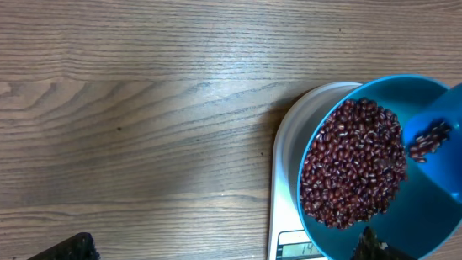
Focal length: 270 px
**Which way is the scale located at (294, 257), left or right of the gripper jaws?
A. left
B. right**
B. right

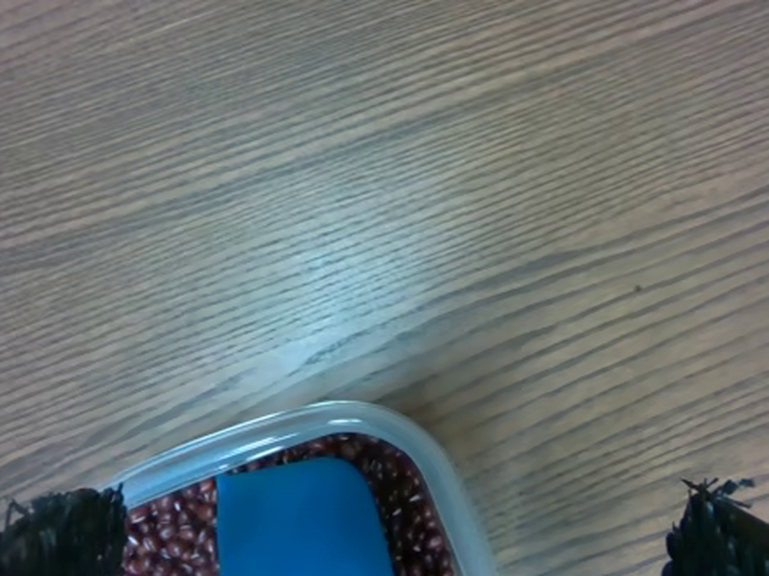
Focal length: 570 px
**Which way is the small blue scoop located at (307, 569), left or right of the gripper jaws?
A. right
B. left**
B. left

